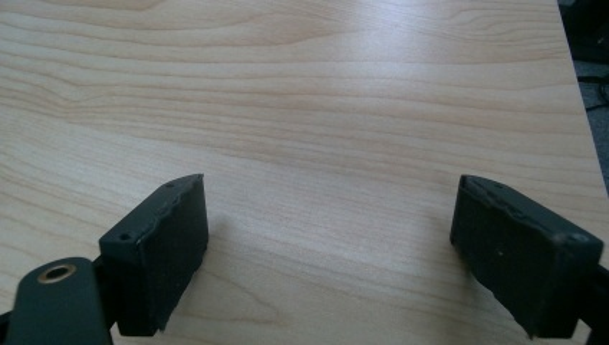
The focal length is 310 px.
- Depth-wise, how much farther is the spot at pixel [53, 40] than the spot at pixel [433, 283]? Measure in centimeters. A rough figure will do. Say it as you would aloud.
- Five centimetres
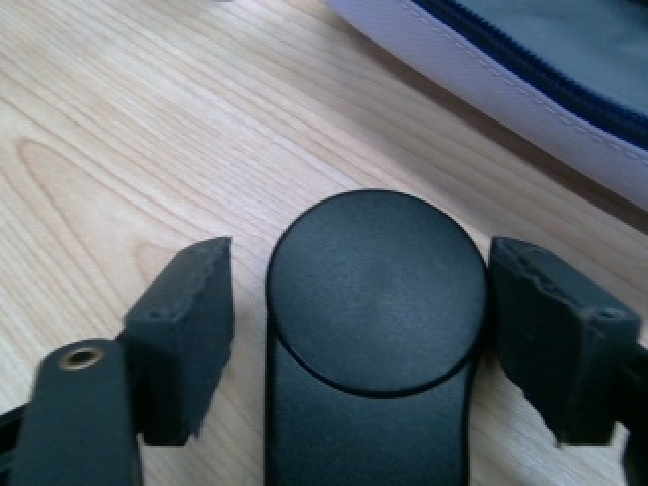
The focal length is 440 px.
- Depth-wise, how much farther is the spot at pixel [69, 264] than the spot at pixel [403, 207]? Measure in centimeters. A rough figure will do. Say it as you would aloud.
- Three centimetres
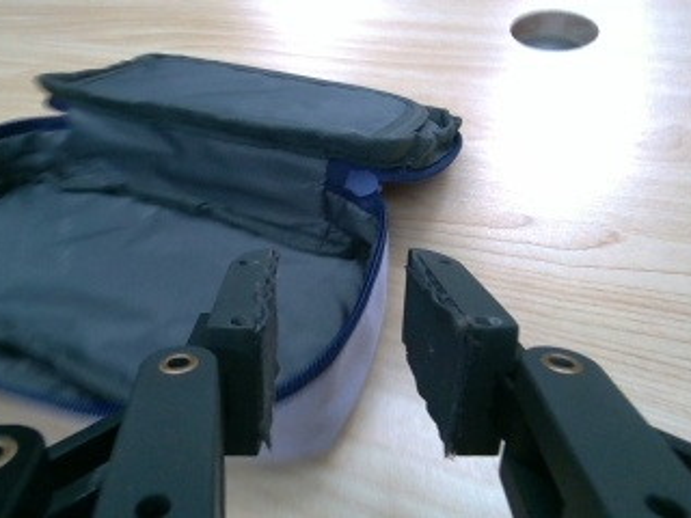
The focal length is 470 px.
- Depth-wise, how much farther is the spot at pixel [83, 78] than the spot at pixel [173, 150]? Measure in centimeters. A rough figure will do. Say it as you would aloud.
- Four centimetres
